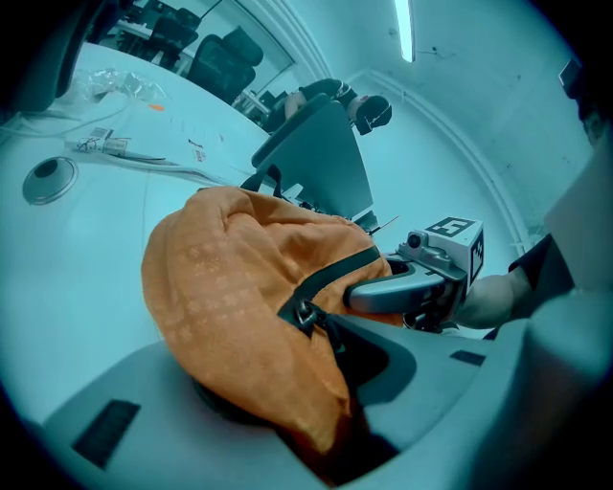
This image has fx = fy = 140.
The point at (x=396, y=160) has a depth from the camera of 1.802 meters.
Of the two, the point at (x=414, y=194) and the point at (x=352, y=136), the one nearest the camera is the point at (x=352, y=136).
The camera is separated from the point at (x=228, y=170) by 0.252 meters.
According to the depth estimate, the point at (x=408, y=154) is 1.707 meters from the camera.
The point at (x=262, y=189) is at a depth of 0.333 meters.
